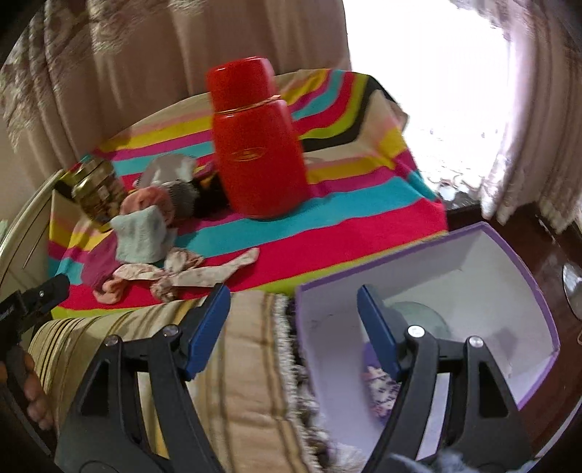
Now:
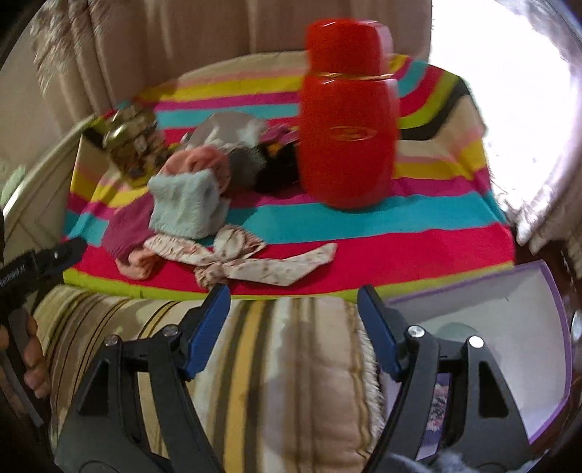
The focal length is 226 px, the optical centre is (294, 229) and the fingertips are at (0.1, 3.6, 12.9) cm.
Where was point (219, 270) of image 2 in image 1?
[167, 281]
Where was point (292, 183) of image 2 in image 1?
[225, 206]
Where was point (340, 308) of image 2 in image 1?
[256, 297]
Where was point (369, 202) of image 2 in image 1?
[286, 209]
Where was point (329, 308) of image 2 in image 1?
[244, 298]
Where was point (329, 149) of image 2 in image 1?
[237, 172]
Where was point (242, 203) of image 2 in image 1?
[186, 229]
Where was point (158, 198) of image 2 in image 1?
[120, 235]
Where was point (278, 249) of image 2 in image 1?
[214, 260]
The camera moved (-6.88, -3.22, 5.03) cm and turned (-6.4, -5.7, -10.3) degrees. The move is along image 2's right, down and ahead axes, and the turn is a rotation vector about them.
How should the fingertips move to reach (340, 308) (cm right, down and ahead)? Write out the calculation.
In image 1: (256, 297)
Lens distortion: too large to triangulate
Depth by eye: about 19.1 cm
Right of the camera: about 4.2 cm
Down from the camera: about 7.1 cm
Offset = (right, down, depth) - fingertips = (4.2, 7.1, 19.1) - (0.1, 3.6, 12.9) = (4.1, 3.5, 6.2) cm
Between the fingers? no
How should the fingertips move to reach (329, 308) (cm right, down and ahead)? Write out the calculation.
In image 1: (244, 298)
Lens distortion: small
Corrected for the turn = (244, 298) rotated by (6.4, 5.7, 10.3) degrees = (259, 263)
Parallax in x = 259 - 329 = -70 px
Pixels from centre = 259 - 294 = -35 px
Depth = (focal length * move right - pixels from centre * move ahead) / parallax = (226 * (-6.88) - (-35) * 5.03) / (-70) = (-1554.88 - (-176.05)) / (-70) = -1378.83 / (-70) = 19.7 cm
Right of the camera: about 3.2 cm
Down from the camera: about 7.3 cm
Offset = (right, down, depth) - fingertips = (3.2, 7.3, 19.7) - (0.1, 3.6, 12.9) = (3.1, 3.7, 6.8) cm
Between the fingers? no
